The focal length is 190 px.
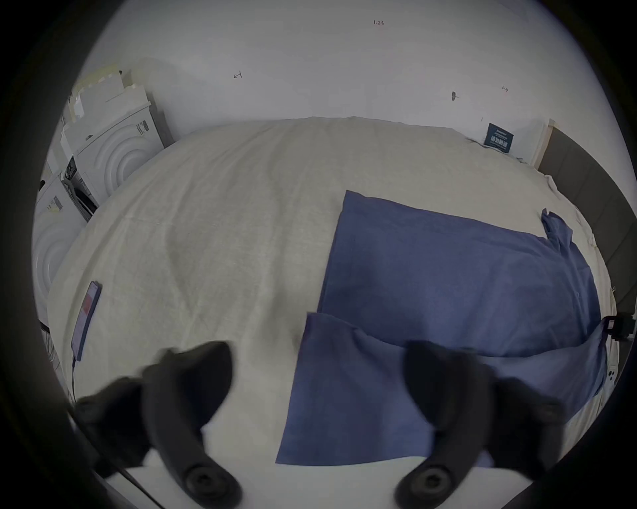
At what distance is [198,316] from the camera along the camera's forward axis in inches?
6.47

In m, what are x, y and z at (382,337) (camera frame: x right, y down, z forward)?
(0.055, 0.070, 0.146)

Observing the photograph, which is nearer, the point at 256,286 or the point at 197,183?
the point at 256,286

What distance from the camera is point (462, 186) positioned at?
0.910 ft

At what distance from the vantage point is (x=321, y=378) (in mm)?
130

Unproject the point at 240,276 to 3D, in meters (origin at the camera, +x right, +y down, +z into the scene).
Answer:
(-0.085, 0.023, 0.190)

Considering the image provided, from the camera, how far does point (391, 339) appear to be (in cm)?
14.4

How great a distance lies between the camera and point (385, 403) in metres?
0.11

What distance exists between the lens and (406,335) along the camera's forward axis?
0.474 ft

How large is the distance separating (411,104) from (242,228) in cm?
86.0

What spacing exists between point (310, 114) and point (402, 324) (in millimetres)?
913

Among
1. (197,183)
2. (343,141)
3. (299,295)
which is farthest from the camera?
(343,141)

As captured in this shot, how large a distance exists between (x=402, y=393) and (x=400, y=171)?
0.34 meters

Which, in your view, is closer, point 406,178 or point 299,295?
point 299,295

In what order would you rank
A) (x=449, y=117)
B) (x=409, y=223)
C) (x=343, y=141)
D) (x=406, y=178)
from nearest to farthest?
1. (x=409, y=223)
2. (x=406, y=178)
3. (x=343, y=141)
4. (x=449, y=117)

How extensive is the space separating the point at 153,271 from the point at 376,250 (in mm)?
300

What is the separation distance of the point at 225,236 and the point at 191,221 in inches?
3.54

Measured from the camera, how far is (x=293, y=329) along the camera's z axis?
156mm

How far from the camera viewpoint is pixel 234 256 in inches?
8.11

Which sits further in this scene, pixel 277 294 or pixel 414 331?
pixel 277 294

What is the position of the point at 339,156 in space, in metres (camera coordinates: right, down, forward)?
(0.041, -0.200, 0.345)

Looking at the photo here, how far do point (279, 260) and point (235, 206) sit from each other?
13.1 centimetres

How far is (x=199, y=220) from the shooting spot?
25.1 cm
